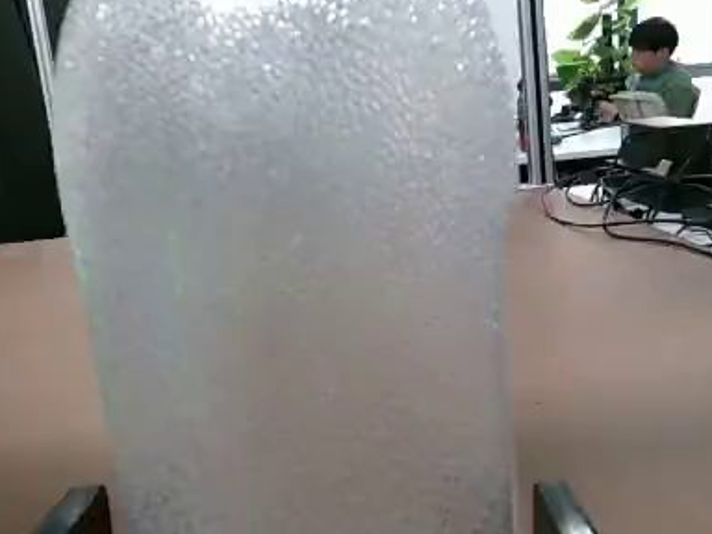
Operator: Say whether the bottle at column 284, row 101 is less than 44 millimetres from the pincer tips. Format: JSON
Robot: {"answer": false}
